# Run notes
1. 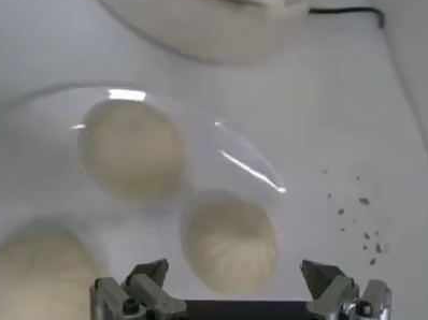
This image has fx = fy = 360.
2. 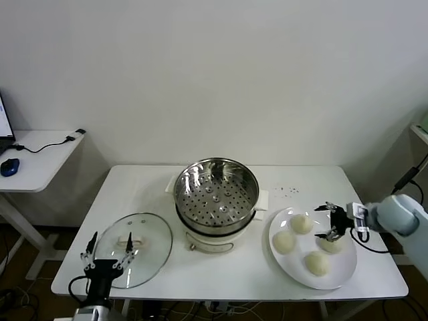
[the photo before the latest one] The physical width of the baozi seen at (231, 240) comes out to 0.083m.
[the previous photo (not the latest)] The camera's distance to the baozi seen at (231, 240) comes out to 0.300m.
